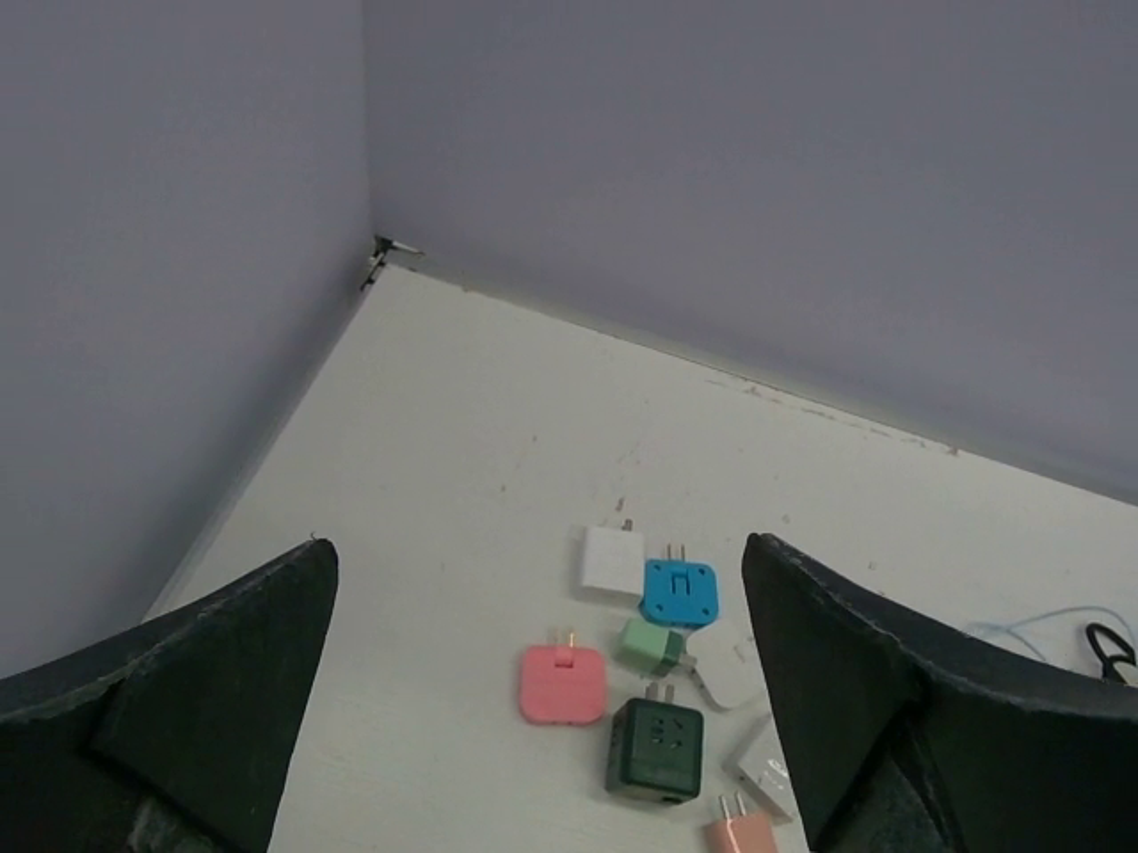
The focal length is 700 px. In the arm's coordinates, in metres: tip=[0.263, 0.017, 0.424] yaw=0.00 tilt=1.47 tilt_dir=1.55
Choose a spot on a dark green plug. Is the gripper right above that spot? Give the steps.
Dark green plug: pixel (658, 736)
Going straight down, the gripper lands at: (457, 808)
Error right in the image ≈ 0.129 m
Error up in the image ≈ 0.039 m
Image right, in the arm's axes = (cos(yaw), sin(yaw)) = (cos(0.00), sin(0.00)) = (1.000, 0.000)
Image up, in the arm's axes = (-sin(yaw), cos(yaw)) = (0.000, 1.000)
Move = error right × image right + error up × image up = 0.129 × (1.000, 0.000) + 0.039 × (0.000, 1.000) = (0.129, 0.039) m
New position = tip + move = (0.263, 0.017) + (0.129, 0.039) = (0.392, 0.056) m
Distance to move = √(0.129² + 0.039²) = 0.135 m
Lined up (within 0.02 m)? 0.135 ≥ 0.02, so no
